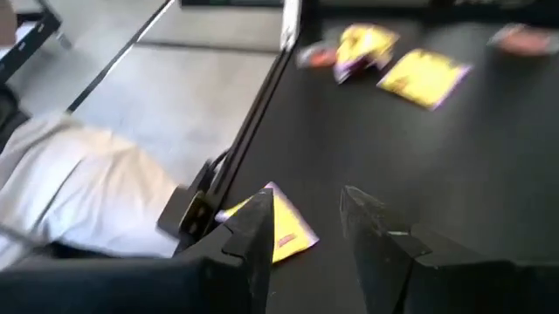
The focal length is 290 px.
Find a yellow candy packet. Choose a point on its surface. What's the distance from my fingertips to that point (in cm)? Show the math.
Where the fingertips would meet: pixel (305, 203), depth: about 10.9 cm
Yellow candy packet: pixel (425, 74), depth: about 37.7 cm
Forward = object depth - fingertip depth = 37.7 - 10.9 = 26.8 cm
Right of the fingertips: about 18.6 cm
Down from the fingertips: about -12.6 cm
Total distance = sqrt(forward^2 + right^2 + down^2) = sqrt(26.8^2 + 18.6^2 + (-12.6)^2) = 35.0 cm
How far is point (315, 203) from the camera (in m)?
0.305
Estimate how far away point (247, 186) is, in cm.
33.0
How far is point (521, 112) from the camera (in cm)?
32.7
